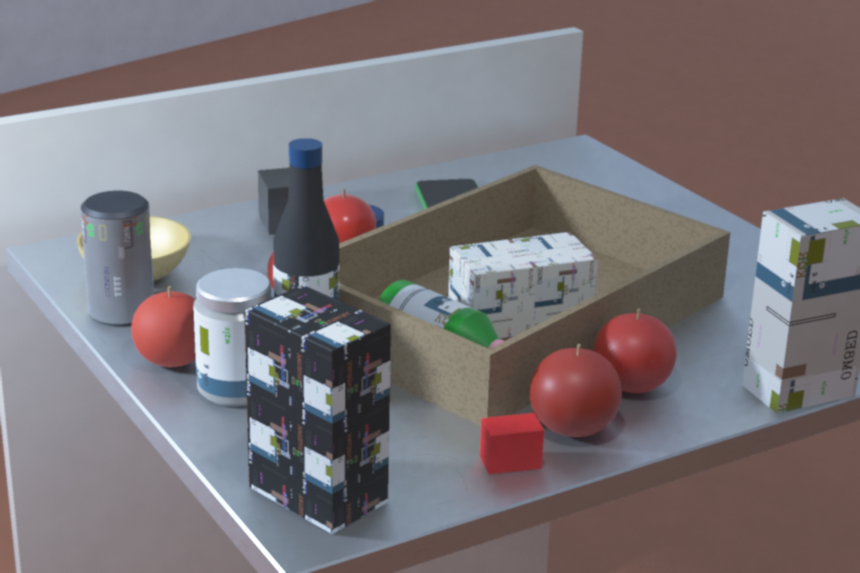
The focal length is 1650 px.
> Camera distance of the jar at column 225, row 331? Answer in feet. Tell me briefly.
Estimated at 4.8 ft.
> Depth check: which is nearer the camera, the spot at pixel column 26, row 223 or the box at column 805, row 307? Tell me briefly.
It's the box at column 805, row 307.
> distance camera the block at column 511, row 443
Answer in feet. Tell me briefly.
Estimated at 4.6 ft.
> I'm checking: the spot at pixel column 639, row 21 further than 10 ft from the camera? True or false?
true
